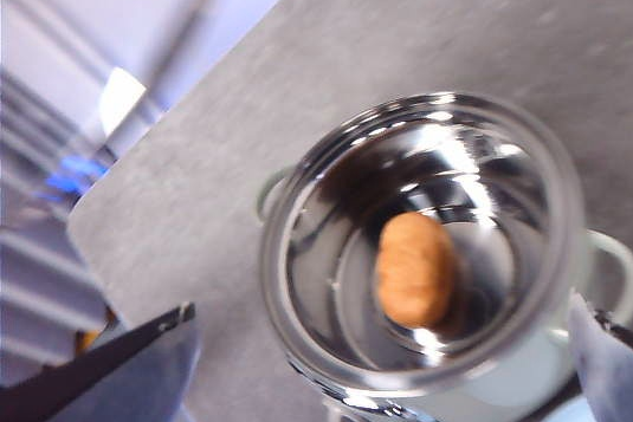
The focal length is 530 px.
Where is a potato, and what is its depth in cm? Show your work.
Location: (414, 270)
Edge pixels: (415, 212), (415, 329)
Size in the image = 329 − 212 = 117 px
Real size ≈ 8.8 cm
Depth = focal length × real size / size in the image = 530 × 8.8 / 117 = 39.9 cm
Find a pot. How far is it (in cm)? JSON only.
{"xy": [473, 395], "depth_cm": 32.7}
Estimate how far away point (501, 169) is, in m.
0.42
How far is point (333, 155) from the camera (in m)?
0.42
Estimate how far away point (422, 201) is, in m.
0.48
